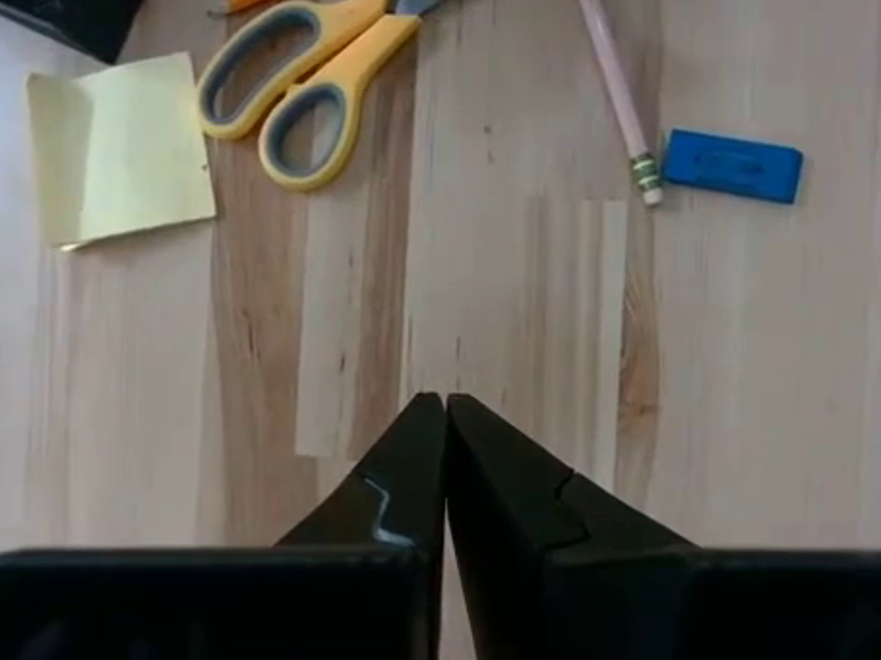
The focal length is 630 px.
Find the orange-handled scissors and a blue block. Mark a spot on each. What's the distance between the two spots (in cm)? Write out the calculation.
Orange-handled scissors: pixel (361, 33), depth ≈ 26.4 cm
Blue block: pixel (713, 163), depth ≈ 23.8 cm
Offset in the image plane ≈ 14.9 cm
Depth offset = 26.4 - 23.8 = 2.6 cm
Distance = √(offset in the image plane² + depth offset²) = √(14.9² + 2.6²) = 15.1 cm
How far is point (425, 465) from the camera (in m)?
0.076
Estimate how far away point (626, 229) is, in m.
0.247
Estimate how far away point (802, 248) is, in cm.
23.5
